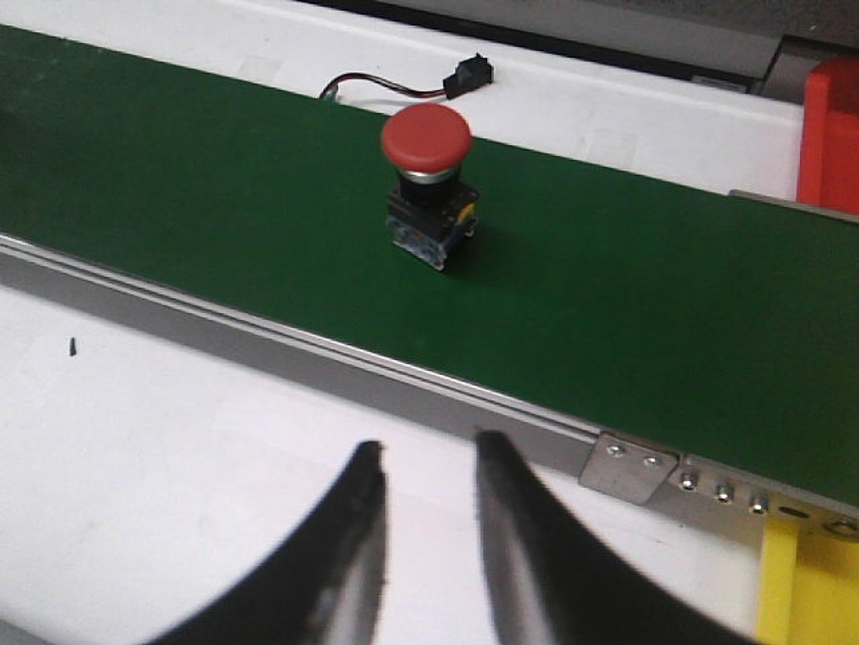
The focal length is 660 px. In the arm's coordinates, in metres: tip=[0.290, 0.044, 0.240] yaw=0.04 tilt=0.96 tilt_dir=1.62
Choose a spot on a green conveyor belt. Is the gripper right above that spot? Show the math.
Green conveyor belt: pixel (685, 319)
Spot straight below the gripper: (449, 634)
Gap right in the picture ≈ 0.114 m
Gap up in the picture ≈ 0.131 m
Picture right, in the arm's axes = (cos(yaw), sin(yaw)) = (cos(0.04), sin(0.04)) = (0.999, 0.040)
Picture up, in the arm's axes = (-sin(yaw), cos(yaw)) = (-0.040, 0.999)
Move = gap right × picture right + gap up × picture up = 0.114 × (0.999, 0.040) + 0.131 × (-0.040, 0.999) = (0.109, 0.135) m
New position = tip + move = (0.290, 0.044) + (0.109, 0.135) = (0.399, 0.179) m
Length of the move = √(0.109² + 0.135²) = 0.174 m
Lined up (within 0.02 m)? 0.174 ≥ 0.02, so no
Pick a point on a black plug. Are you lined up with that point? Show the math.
Black plug: pixel (473, 74)
Spot straight below the gripper: (449, 634)
Gap right in the picture ≈ 0.029 m
Gap up in the picture ≈ 0.380 m
Picture right, in the arm's axes = (cos(yaw), sin(yaw)) = (cos(0.04), sin(0.04)) = (0.999, 0.040)
Picture up, in the arm's axes = (-sin(yaw), cos(yaw)) = (-0.040, 0.999)
Move = gap right × picture right + gap up × picture up = 0.029 × (0.999, 0.040) + 0.380 × (-0.040, 0.999) = (0.014, 0.381) m
New position = tip + move = (0.290, 0.044) + (0.014, 0.381) = (0.304, 0.425) m
Length of the move = √(0.014² + 0.381²) = 0.381 m
Lined up (within 0.02 m)? 0.381 ≥ 0.02, so no
